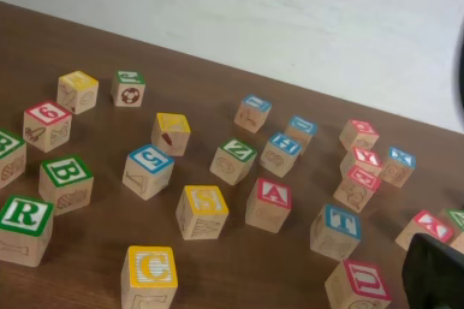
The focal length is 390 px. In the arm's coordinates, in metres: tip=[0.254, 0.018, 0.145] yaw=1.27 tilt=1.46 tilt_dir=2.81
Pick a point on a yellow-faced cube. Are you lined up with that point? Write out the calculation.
Yellow-faced cube: at (202, 208)
Going straight down, the gripper lands: below the image
Gap right in the image ≈ 0.045 m
Gap up in the image ≈ 0.154 m
Image right, in the arm's axes = (cos(yaw), sin(yaw)) = (cos(1.27), sin(1.27)) = (0.296, 0.955)
Image up, in the arm's axes = (-sin(yaw), cos(yaw)) = (-0.955, 0.296)
Move = gap right · image right + gap up · image up = 0.045 · (0.296, 0.955) + 0.154 · (-0.955, 0.296) = (-0.134, 0.089) m
Goal = tip + move = (0.254, 0.018) + (-0.134, 0.089) = (0.120, 0.107) m
Length of the move = √((-0.134)² + 0.089²) = 0.161 m
Lined up (within 0.02 m)? 0.161 ≥ 0.02, so no
